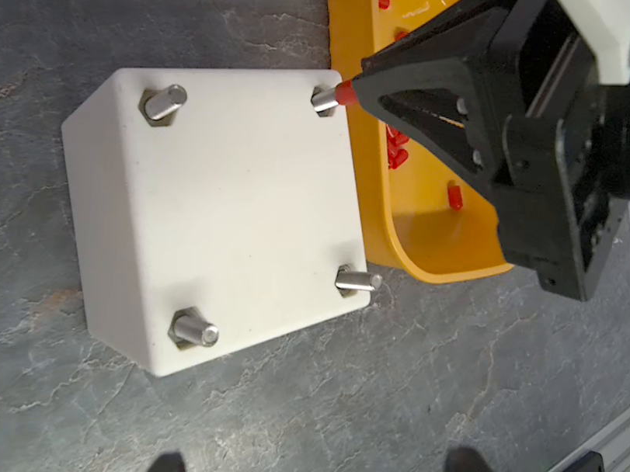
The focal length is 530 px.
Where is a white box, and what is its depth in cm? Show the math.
Position in the image: (216, 200)
Edges: (197, 70), (233, 351)
Span in the image = √((233 - 197)² + (351 - 70)²) = 283 px
True span ≈ 10.6 cm
Depth = focal length · true span / span in the image = 530 · 10.6 / 283 = 19.9 cm
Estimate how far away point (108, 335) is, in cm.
24.1
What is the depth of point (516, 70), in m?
0.12
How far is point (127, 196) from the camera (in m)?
0.19
